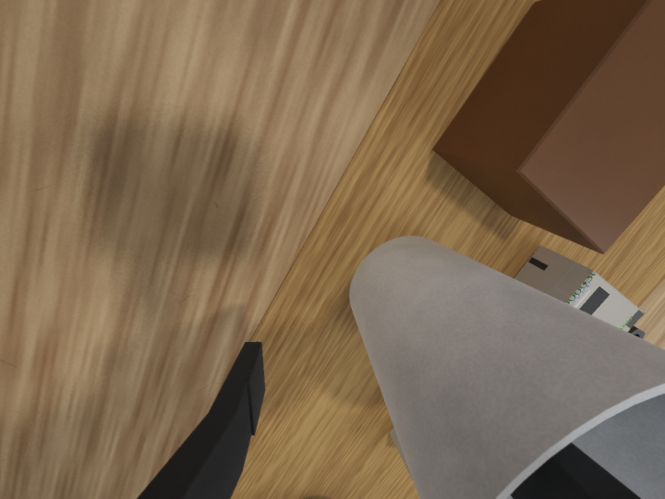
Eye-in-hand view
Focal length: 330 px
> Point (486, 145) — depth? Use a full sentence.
Relative to the camera, point (486, 145) sits at a depth of 0.11 m.
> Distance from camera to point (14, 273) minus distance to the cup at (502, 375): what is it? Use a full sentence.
Depth-wise, point (14, 273) exceeds the cup at (502, 375) by 0.05 m.
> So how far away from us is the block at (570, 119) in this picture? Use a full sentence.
In camera coordinates, the block at (570, 119) has a depth of 0.10 m.
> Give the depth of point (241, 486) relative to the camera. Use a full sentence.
Measured from the camera, point (241, 486) is 0.19 m away.
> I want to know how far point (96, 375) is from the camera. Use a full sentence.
Point (96, 375) is at a depth of 0.14 m.
